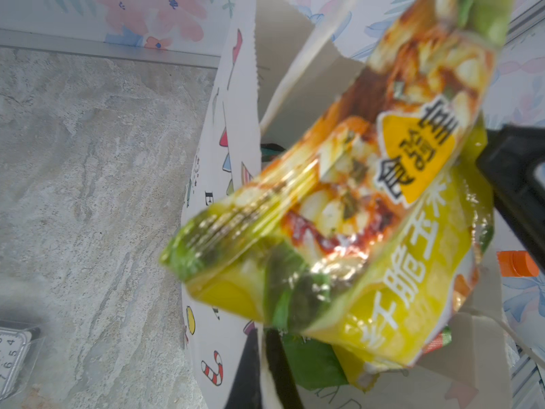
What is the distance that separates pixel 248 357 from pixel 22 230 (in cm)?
32.5

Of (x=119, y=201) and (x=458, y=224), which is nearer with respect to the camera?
(x=458, y=224)

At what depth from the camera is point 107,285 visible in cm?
27.1

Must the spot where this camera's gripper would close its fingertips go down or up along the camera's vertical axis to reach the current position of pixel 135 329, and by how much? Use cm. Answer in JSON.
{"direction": "down", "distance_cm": 9.0}

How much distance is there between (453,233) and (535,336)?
0.840m

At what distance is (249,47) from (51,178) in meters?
0.316

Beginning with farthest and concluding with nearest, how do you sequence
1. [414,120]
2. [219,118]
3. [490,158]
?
[219,118] → [490,158] → [414,120]

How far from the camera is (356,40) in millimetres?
489

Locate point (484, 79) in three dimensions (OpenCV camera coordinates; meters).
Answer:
(0.063, -0.035, 0.070)

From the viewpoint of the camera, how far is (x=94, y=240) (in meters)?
0.275

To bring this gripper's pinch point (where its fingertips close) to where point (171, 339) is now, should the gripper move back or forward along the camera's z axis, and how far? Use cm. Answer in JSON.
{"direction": "forward", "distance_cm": 19.3}

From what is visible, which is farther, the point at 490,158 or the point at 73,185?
the point at 73,185

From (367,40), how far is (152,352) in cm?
64.5

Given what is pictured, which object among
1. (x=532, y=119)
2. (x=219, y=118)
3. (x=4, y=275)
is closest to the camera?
(x=219, y=118)

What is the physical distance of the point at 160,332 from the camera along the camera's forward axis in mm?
282

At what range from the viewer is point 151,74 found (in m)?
0.349

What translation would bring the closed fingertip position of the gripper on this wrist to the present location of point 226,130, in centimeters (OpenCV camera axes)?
(-2.0, -8.6, 2.0)

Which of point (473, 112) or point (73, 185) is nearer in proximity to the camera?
point (473, 112)

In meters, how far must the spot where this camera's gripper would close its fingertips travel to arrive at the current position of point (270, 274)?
0.048

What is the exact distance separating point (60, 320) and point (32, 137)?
20.7 cm

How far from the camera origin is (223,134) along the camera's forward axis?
0.385 ft

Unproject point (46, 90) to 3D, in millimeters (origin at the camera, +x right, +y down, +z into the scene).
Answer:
(-291, -136, 289)

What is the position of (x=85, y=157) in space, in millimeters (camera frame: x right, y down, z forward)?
(-241, -56, 291)

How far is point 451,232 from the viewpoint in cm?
9.6

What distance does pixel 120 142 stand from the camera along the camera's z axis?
0.311 m

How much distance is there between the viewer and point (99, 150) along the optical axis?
29.9 centimetres
